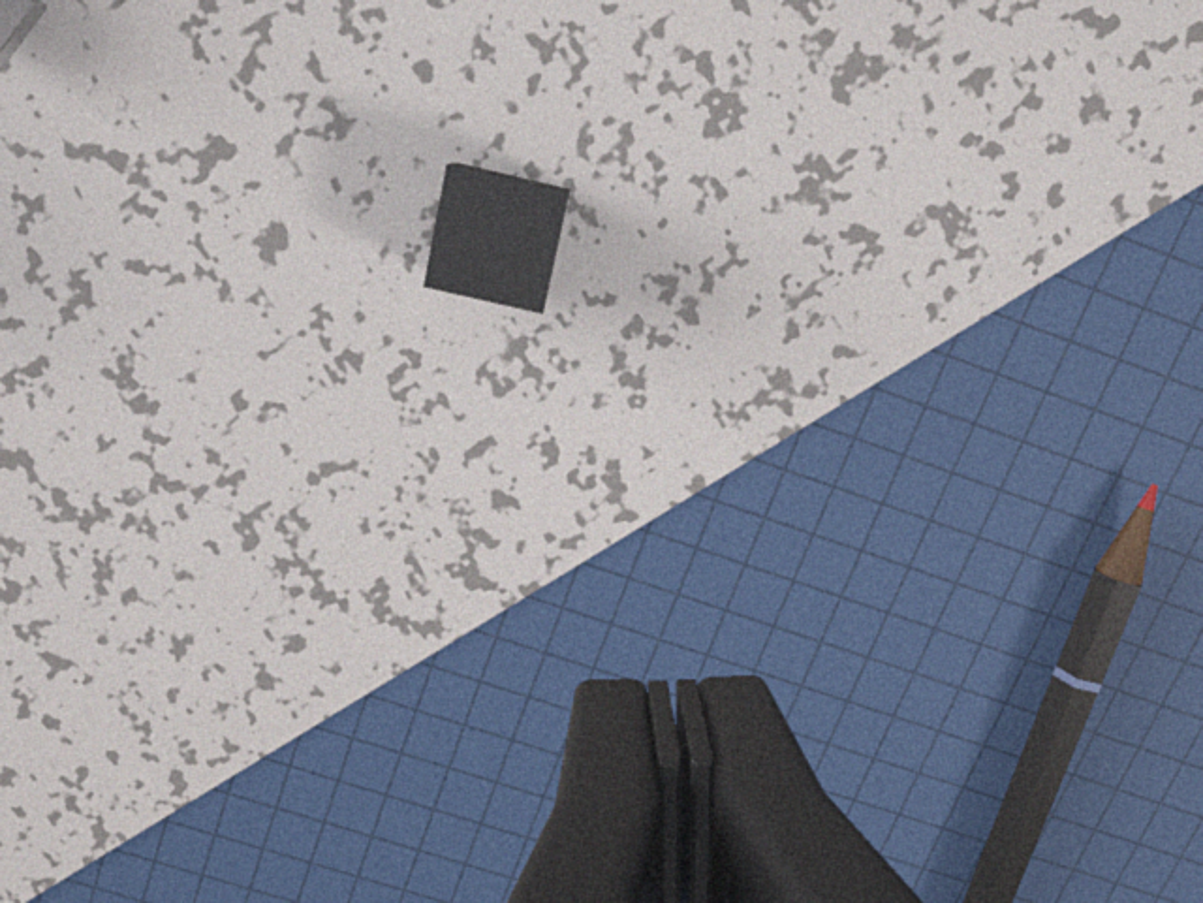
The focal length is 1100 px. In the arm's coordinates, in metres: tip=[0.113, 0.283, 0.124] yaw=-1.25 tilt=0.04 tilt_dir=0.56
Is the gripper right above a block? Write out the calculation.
Block: pixel (495, 237)
Going straight down, the gripper lands at: (632, 517)
Offset right in the picture ≈ -0.022 m
Offset up in the picture ≈ 0.052 m
Picture right, in the arm's axes = (cos(yaw), sin(yaw)) = (cos(-1.25), sin(-1.25)) = (0.315, -0.949)
Picture up, in the arm's axes = (-sin(yaw), cos(yaw)) = (0.949, 0.315)
Move = offset right · picture right + offset up · picture up = -0.022 · (0.315, -0.949) + 0.052 · (0.949, 0.315) = (0.042, 0.037) m
Target = tip + move = (0.113, 0.283) + (0.042, 0.037) = (0.155, 0.320) m
Length of the move = √(0.042² + 0.037²) = 0.056 m
Lined up (within 0.02 m)? 0.056 ≥ 0.02, so no
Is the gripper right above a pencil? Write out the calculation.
Pencil: pixel (1064, 710)
Going straight down, the gripper lands at: (632, 517)
Offset right in the picture ≈ 0.082 m
Offset up in the picture ≈ -0.037 m
Picture right, in the arm's axes = (cos(yaw), sin(yaw)) = (cos(-1.25), sin(-1.25)) = (0.315, -0.949)
Picture up, in the arm's axes = (-sin(yaw), cos(yaw)) = (0.949, 0.315)
Move = offset right · picture right + offset up · picture up = 0.082 · (0.315, -0.949) + (-0.037) · (0.949, 0.315) = (-0.009, -0.089) m
Target = tip + move = (0.113, 0.283) + (-0.009, -0.089) = (0.104, 0.194) m
Length of the move = √((-0.009)² + (-0.089)²) = 0.089 m
Lined up (within 0.02 m)? 0.089 ≥ 0.02, so no
